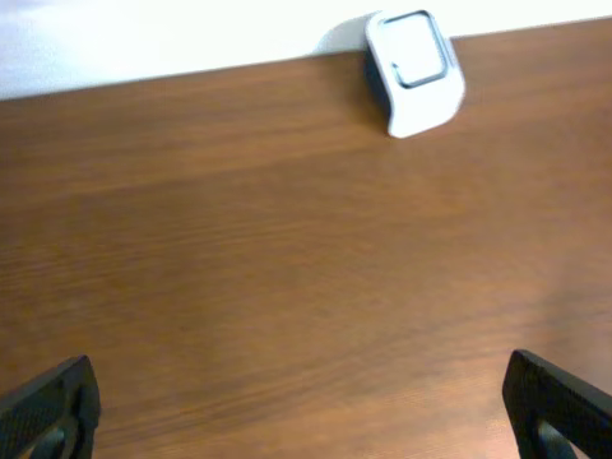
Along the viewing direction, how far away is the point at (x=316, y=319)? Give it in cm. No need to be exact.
Roughly 44cm.
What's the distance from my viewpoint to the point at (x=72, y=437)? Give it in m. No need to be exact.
The depth is 0.09m.
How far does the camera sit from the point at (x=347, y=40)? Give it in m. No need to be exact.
The depth is 0.54m.
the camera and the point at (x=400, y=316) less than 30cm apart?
nope
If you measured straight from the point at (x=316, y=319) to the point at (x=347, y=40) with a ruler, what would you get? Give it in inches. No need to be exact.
The distance is about 14in.
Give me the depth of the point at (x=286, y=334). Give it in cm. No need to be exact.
Approximately 43cm.
